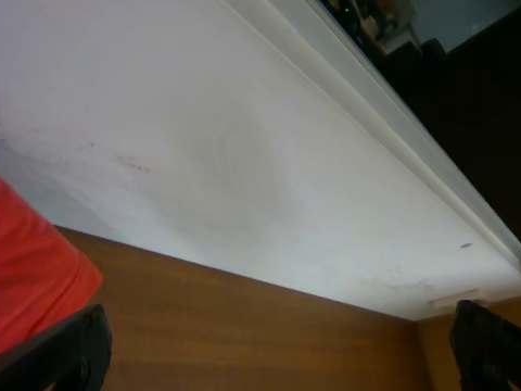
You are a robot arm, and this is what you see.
How far ahead of the fingertips, along the approach axis, is the red garment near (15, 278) in metres? Format: JSON
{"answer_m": 0.137}
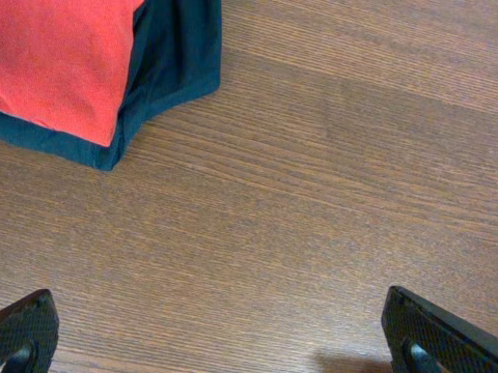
How far ahead of the fingertips, along the approach axis, is the red garment near (31, 55) in metres? Format: JSON
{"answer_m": 0.101}
